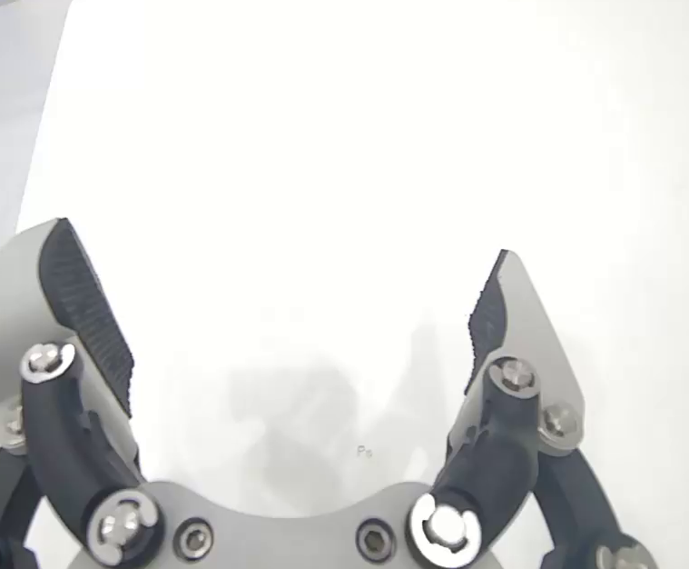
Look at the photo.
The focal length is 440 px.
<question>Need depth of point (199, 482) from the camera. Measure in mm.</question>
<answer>170 millimeters</answer>
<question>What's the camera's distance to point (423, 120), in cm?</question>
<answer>25.0 centimeters</answer>
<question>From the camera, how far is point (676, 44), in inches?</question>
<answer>10.7 inches</answer>
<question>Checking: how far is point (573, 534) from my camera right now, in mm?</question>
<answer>82 millimeters</answer>
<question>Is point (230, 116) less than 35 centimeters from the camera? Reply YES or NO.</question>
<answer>YES</answer>
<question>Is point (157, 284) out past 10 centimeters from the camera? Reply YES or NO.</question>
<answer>YES</answer>
